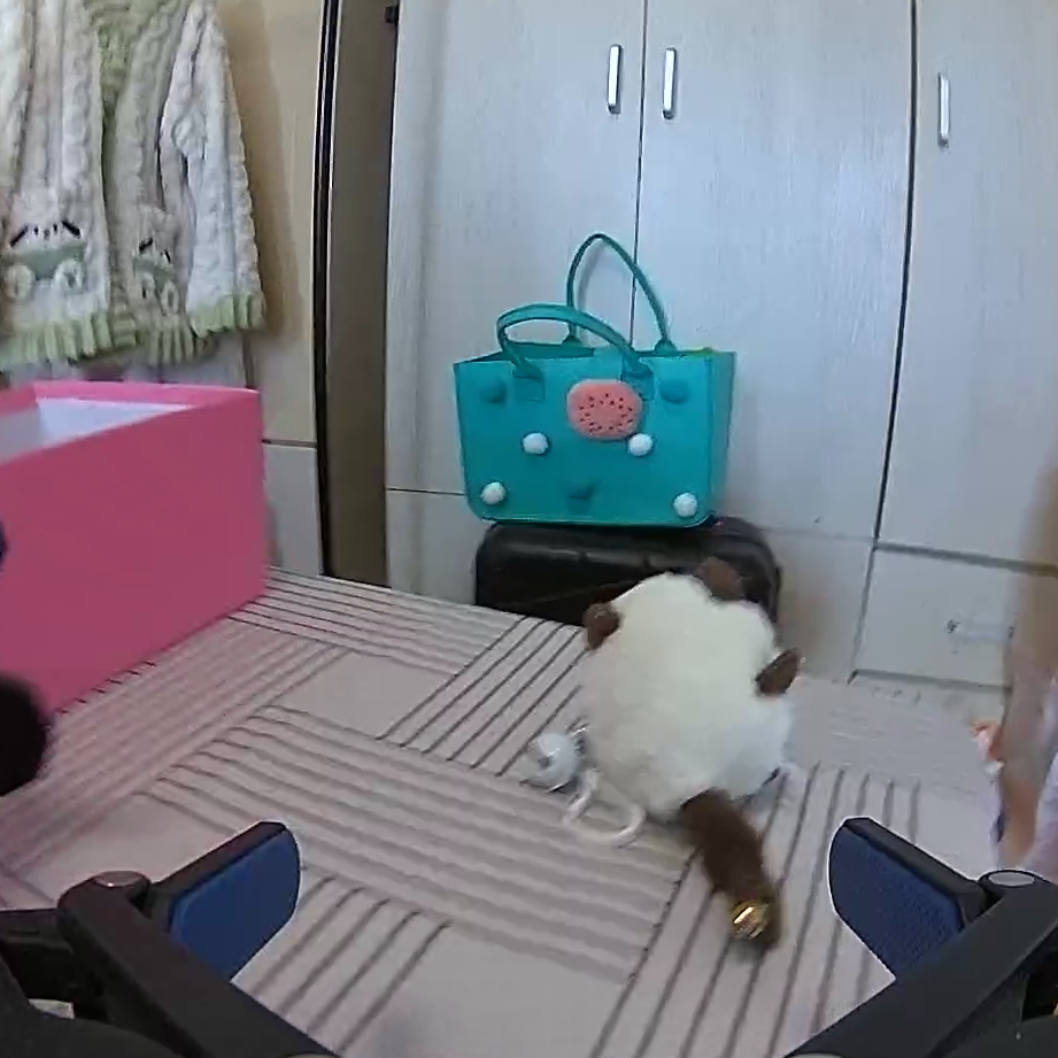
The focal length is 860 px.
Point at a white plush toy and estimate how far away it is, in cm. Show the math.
Pixel: (686, 678)
Edges: (584, 748), (784, 751)
Apparent span = sqrt((784 - 584)^2 + (751 - 748)^2) = 200 px
Actual span ≈ 6.4 cm
Distance from the camera = focal length * actual span / apparent span = 860 * 6.4 / 200 = 27.5 cm
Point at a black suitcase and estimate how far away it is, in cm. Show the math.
Pixel: (532, 570)
Edges: (476, 569), (780, 569)
Apparent span = 780 - 476 = 304 px
Actual span ≈ 34.1 cm
Distance from the camera = focal length * actual span / apparent span = 860 * 34.1 / 304 = 96.5 cm
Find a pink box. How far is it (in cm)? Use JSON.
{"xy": [130, 508], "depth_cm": 32.5}
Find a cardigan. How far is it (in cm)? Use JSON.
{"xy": [86, 217], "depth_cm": 88.5}
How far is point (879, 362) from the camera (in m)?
0.974
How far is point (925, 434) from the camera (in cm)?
99.4
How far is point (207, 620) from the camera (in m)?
0.388
